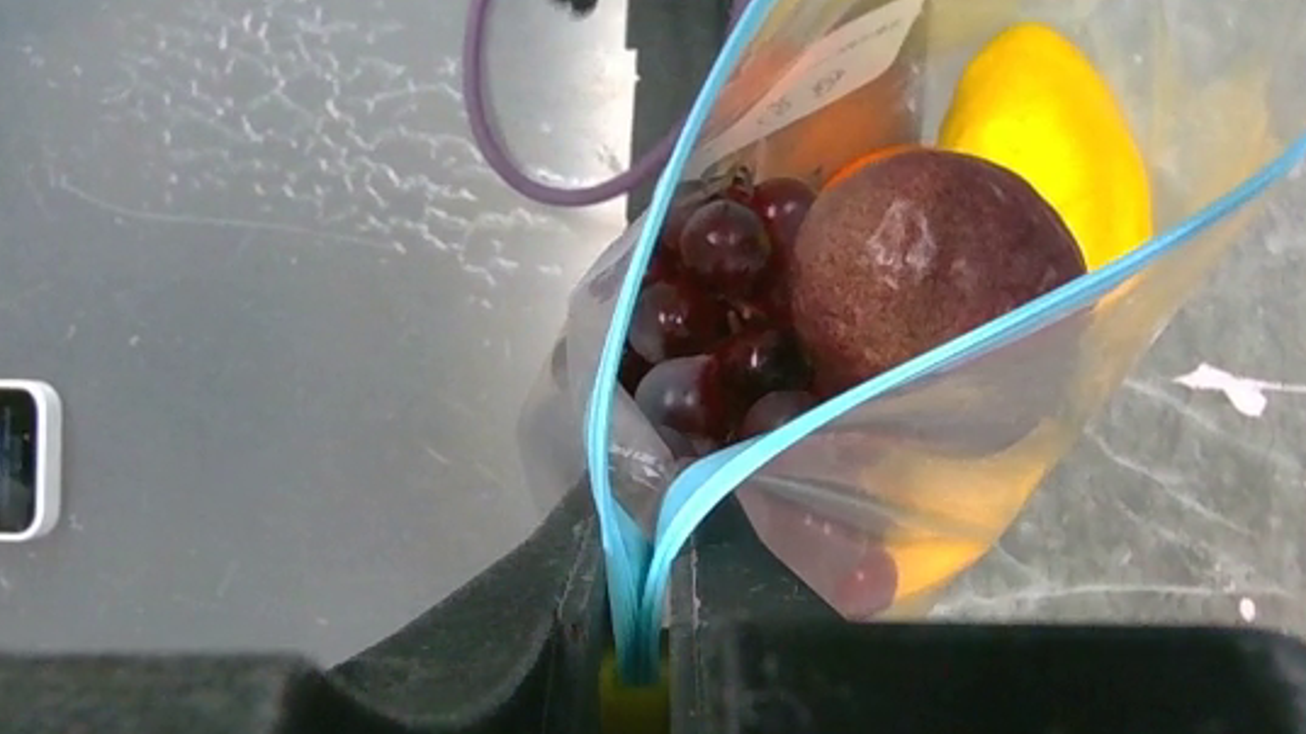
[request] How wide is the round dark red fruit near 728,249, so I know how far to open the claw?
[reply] 1.7cm
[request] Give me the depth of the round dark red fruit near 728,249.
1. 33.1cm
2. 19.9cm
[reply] 2
